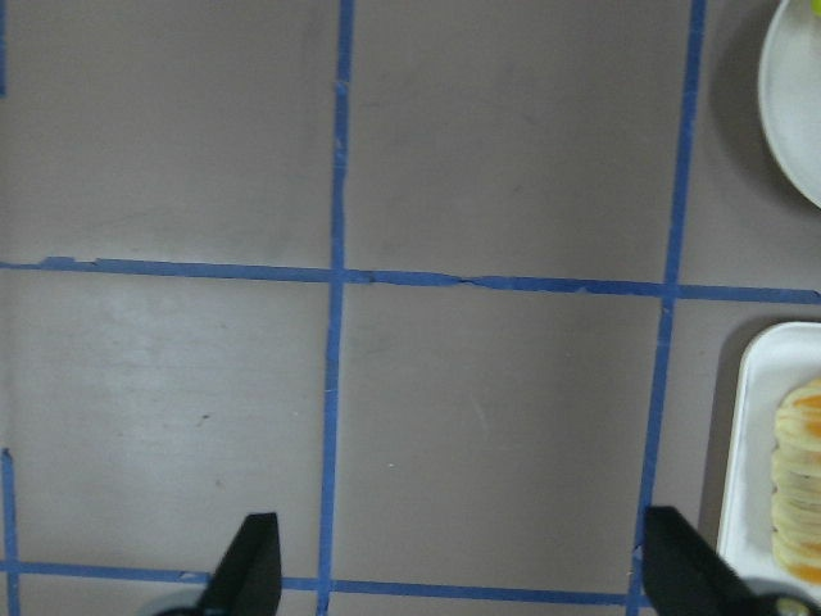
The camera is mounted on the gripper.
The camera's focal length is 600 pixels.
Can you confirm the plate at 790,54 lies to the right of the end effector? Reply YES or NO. YES
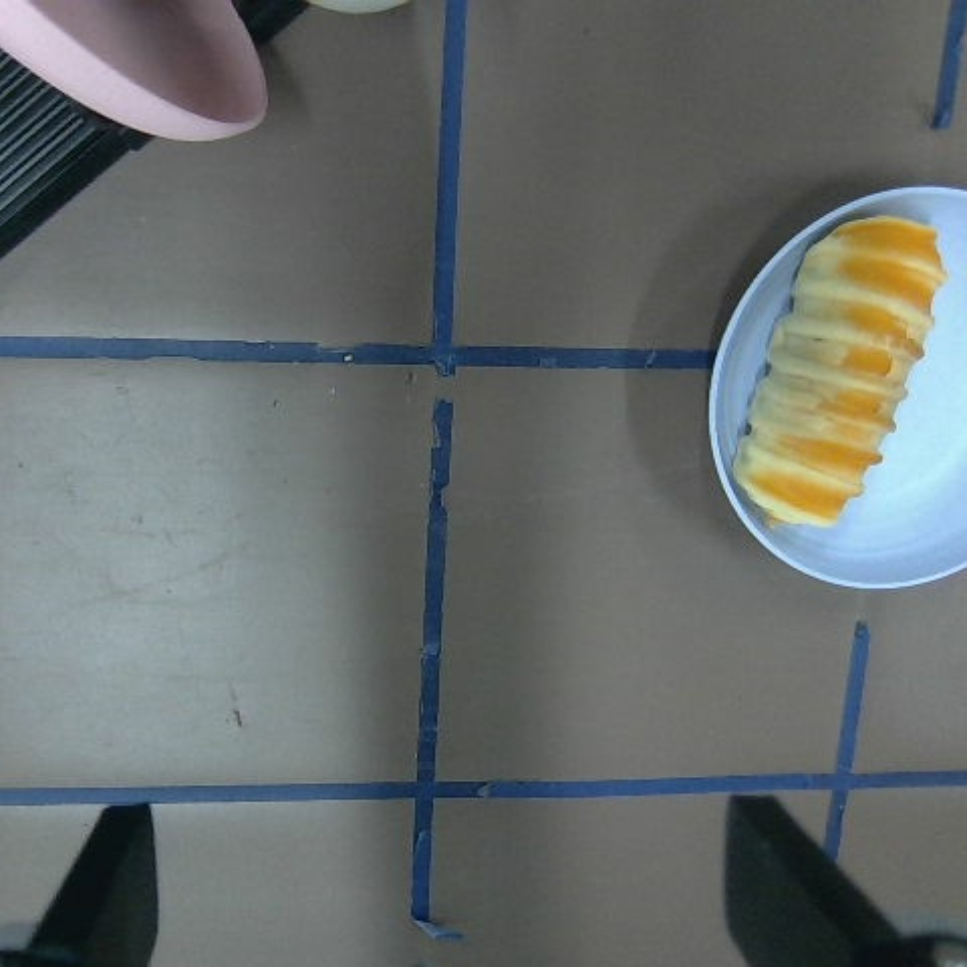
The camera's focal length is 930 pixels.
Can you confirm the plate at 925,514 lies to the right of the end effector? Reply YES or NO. YES
